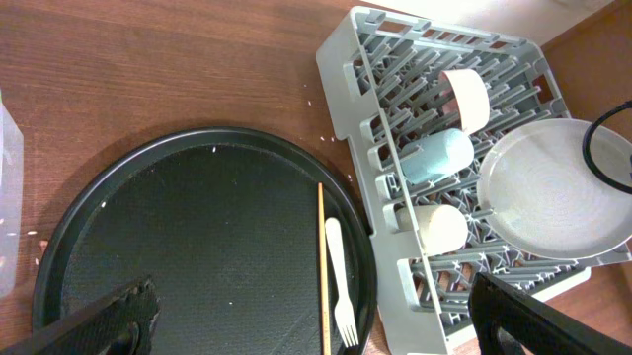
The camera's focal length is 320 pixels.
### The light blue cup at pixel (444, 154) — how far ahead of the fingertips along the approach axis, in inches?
13.4 inches.

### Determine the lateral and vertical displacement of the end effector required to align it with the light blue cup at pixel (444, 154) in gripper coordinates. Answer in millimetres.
Right 176 millimetres and down 92 millimetres.

